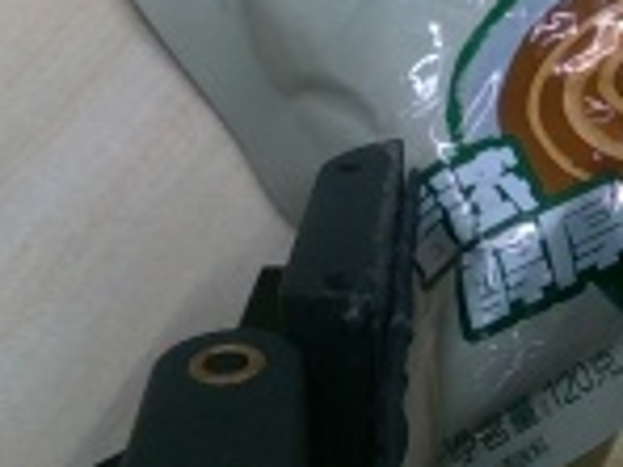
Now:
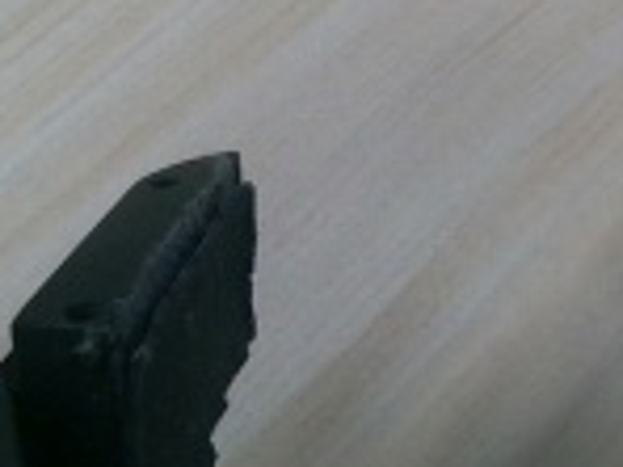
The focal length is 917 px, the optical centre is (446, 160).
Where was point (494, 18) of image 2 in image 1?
out of view
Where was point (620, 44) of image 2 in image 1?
[69, 162]
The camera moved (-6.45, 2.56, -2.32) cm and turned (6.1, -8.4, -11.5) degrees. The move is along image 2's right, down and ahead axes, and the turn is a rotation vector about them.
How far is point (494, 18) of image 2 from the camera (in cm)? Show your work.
In image 1: out of view, so can't triangulate
Depth ≈ 15.9 cm
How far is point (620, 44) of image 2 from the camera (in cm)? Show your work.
In image 1: (69, 162)
Lens distortion: small
Without the rotation = (69, 162) rotated by (-6.1, 8.4, 11.5) degrees = (214, 198)
Disparity in x = 214 − 620 = -406 px
Pixels from centre = 214 − 446 = -232 px
Depth = (focal length × move right − pixels from centre × move ahead) / disparity = (917 × (-6.45) − (-232) × (-2.32)) / (-406) = (-5914.65 − 538.24) / (-406) = -6452.89 / (-406) = 15.9 cm
